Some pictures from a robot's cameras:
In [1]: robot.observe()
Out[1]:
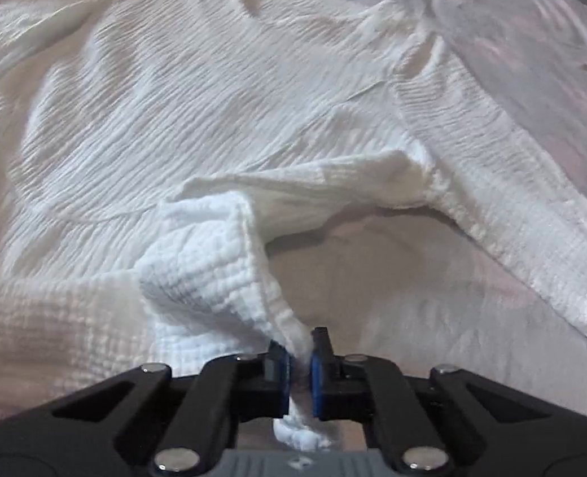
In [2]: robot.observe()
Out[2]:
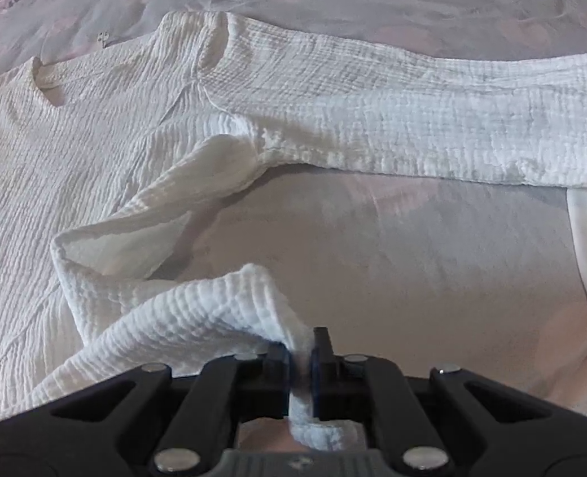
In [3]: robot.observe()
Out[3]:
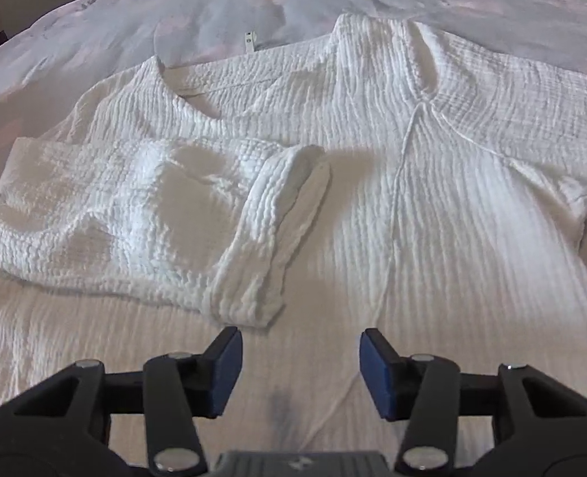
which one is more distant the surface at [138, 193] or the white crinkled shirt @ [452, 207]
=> the surface at [138, 193]
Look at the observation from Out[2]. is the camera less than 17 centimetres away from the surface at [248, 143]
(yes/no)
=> no
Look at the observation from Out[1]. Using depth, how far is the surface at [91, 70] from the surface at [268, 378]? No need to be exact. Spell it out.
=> thirty-four centimetres
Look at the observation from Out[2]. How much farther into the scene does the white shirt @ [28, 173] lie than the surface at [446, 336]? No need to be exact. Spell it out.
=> thirteen centimetres
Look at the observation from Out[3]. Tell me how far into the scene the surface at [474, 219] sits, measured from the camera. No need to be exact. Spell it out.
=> twenty-three centimetres
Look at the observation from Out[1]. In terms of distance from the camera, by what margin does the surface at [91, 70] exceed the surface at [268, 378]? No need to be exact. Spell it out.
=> twenty-three centimetres
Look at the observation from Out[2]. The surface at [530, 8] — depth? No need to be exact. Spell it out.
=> forty-one centimetres
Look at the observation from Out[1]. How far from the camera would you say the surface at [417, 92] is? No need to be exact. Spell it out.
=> thirty-eight centimetres
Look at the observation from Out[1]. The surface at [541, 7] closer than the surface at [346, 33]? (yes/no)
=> no
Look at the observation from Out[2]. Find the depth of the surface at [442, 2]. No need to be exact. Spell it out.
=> forty-two centimetres
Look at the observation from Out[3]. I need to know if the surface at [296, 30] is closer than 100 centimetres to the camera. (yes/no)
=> yes
